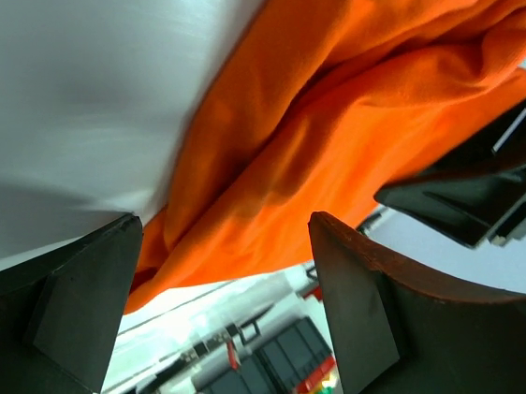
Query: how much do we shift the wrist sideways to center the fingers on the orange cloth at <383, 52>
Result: Right 5.0cm.
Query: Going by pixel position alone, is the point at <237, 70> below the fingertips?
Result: No.
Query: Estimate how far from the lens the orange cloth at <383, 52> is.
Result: Approximately 10.8cm.
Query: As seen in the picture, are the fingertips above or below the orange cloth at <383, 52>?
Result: Below.
